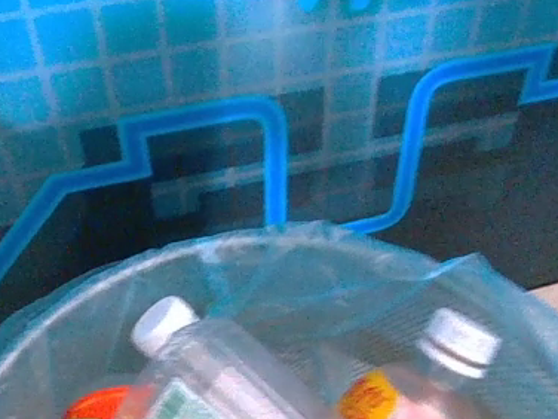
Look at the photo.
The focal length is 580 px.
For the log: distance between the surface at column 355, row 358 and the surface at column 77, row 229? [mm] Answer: about 223mm
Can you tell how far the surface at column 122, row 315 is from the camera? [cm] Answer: about 28cm
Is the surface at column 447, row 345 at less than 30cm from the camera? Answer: yes
